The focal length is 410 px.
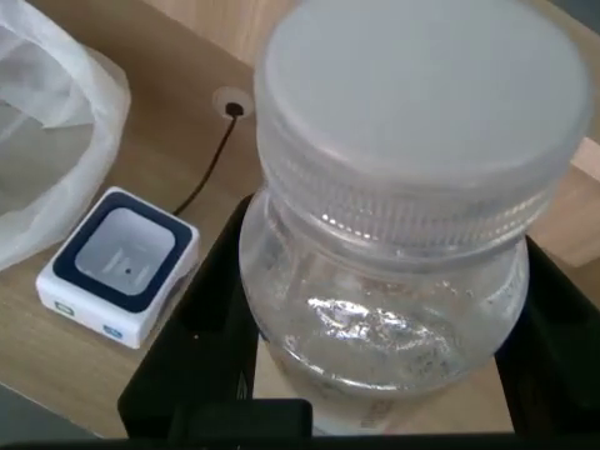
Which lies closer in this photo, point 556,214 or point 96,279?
point 96,279

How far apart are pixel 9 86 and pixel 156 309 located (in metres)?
0.32

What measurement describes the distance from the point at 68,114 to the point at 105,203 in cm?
17.0

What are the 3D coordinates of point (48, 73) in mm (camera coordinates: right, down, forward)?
(-286, -174, 481)

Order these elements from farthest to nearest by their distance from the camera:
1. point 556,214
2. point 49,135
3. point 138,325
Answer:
point 556,214 > point 49,135 > point 138,325

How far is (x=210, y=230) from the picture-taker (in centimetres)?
47.4

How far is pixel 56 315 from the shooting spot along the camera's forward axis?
391mm

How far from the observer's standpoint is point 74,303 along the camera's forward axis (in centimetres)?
35.5

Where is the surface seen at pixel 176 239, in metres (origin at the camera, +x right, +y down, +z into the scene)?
(-0.113, 0.013, 0.387)

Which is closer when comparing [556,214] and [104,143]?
[104,143]

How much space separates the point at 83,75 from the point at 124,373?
308 millimetres

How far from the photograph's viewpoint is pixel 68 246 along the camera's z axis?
36.1 centimetres

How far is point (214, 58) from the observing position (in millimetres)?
617

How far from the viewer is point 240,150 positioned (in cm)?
54.6

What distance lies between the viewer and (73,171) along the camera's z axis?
38.3 cm

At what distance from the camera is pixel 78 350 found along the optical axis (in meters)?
0.38

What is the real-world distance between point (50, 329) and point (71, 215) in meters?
0.10

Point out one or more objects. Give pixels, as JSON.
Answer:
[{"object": "water bottle", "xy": [393, 250]}]
